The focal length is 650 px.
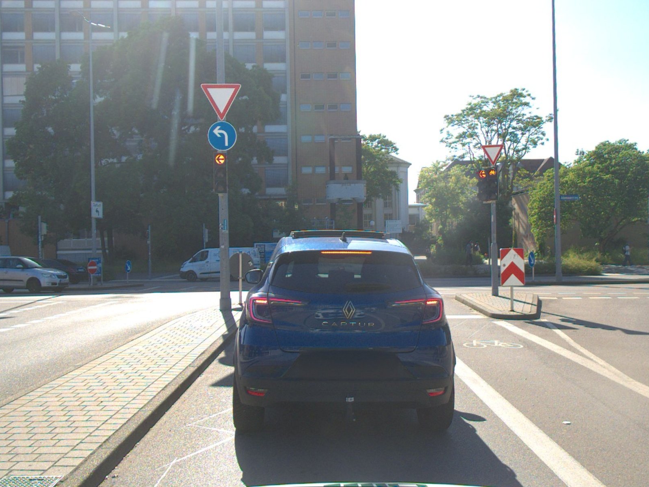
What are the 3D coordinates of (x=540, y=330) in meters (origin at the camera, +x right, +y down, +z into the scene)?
(3.76, 1.45, 11.31)

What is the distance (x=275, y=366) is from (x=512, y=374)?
3.90 metres

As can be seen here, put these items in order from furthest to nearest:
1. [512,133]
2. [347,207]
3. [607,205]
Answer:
[347,207], [512,133], [607,205]

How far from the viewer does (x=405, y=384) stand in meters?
4.80

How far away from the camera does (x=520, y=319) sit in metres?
13.2

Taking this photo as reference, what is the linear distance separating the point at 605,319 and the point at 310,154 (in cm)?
6820

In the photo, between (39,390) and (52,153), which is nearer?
(39,390)

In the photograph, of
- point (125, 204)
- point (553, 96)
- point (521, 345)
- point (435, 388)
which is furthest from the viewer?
point (125, 204)

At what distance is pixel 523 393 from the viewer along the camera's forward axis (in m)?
6.74

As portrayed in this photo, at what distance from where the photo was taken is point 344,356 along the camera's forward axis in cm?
487

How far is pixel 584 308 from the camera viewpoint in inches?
579

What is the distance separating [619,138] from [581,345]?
42.1 metres

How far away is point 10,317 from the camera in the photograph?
15429mm

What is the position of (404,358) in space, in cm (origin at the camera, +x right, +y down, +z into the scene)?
(59, 81, 483)

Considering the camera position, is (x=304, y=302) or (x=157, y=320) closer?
(x=304, y=302)

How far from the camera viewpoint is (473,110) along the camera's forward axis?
6584 cm

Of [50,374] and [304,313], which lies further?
[50,374]

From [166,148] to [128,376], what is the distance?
149 ft

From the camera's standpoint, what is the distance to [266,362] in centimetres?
485

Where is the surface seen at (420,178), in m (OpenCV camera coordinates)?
(11.70, -7.50, 79.56)

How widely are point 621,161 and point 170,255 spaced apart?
40381mm

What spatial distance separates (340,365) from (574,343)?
21.3ft

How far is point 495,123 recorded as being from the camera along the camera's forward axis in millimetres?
66098
